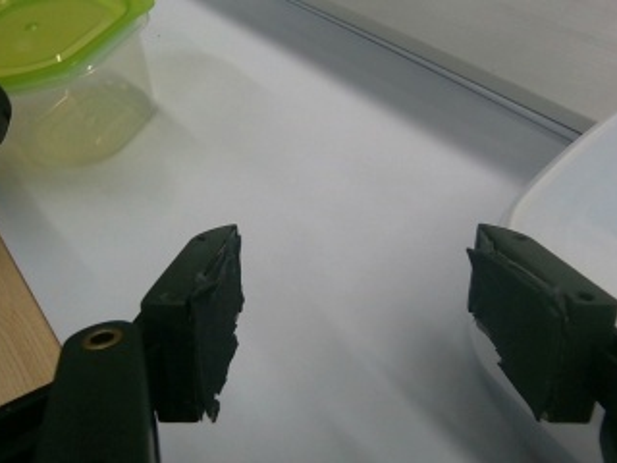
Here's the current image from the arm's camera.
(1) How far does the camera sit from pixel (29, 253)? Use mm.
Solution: about 205 mm
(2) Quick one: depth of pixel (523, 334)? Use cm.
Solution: about 7.8 cm
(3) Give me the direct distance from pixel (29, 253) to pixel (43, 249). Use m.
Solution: about 0.006 m
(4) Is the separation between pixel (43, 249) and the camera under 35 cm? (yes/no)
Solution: yes
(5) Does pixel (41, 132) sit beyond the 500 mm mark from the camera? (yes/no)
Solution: no
